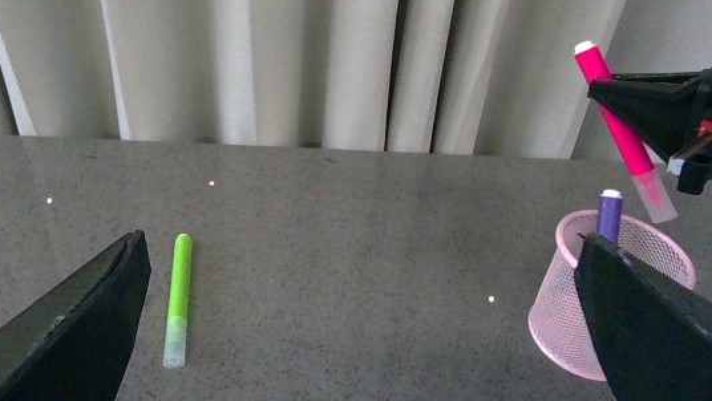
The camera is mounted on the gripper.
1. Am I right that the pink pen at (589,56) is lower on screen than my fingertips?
No
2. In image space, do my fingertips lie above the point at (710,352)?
Yes
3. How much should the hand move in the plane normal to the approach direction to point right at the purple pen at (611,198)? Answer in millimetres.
Right 217 mm; down 162 mm
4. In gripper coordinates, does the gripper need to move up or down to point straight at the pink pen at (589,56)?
Down
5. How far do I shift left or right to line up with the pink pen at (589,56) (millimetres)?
Right 160 mm
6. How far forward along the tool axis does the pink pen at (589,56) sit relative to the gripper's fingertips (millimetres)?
222 mm
